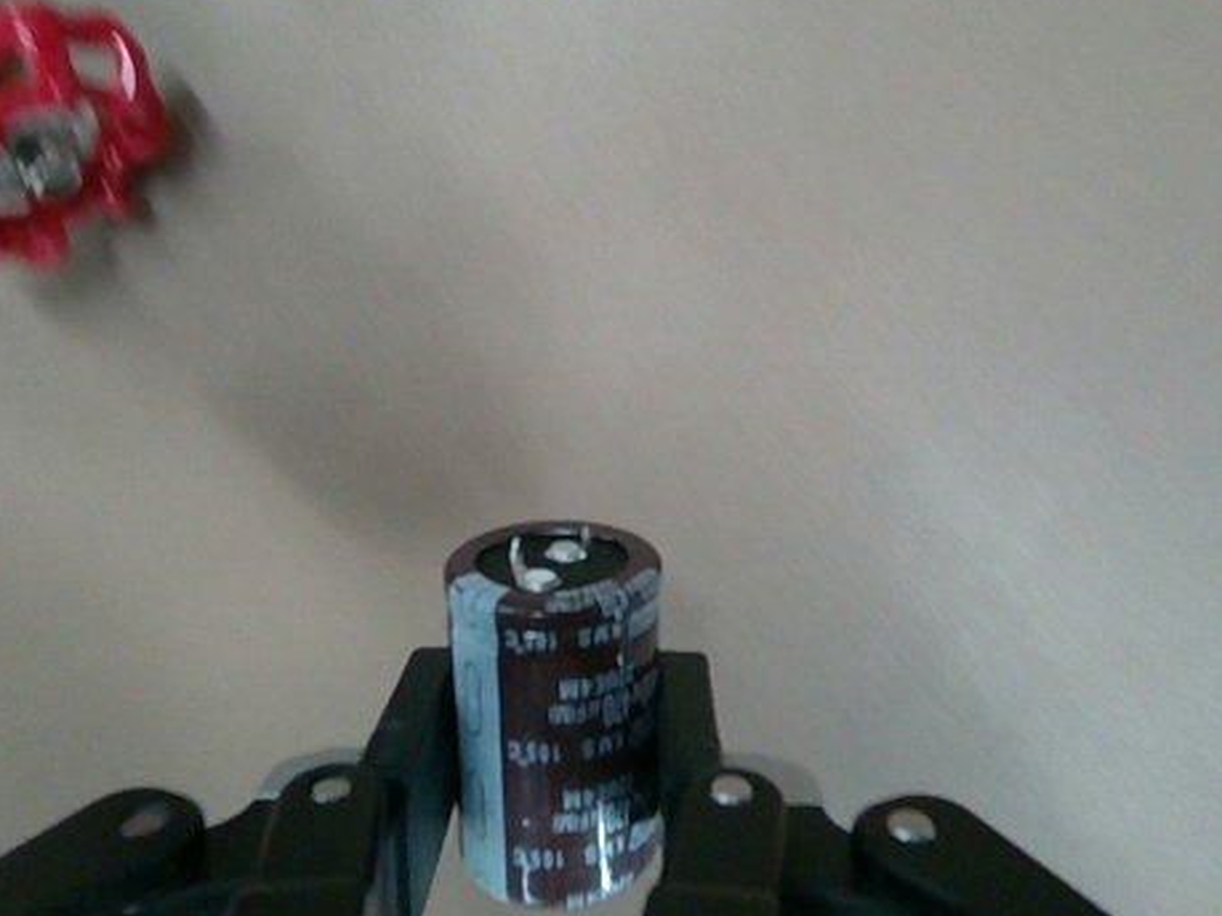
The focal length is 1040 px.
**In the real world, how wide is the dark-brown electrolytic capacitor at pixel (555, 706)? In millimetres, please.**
27 mm.

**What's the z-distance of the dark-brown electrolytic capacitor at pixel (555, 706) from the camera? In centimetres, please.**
13.3 cm.

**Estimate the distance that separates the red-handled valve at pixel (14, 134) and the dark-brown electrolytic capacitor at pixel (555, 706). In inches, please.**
4.8 in.

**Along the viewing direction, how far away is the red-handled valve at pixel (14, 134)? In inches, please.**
6.4 in.

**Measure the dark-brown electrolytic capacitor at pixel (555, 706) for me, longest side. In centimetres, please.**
5.2 cm.

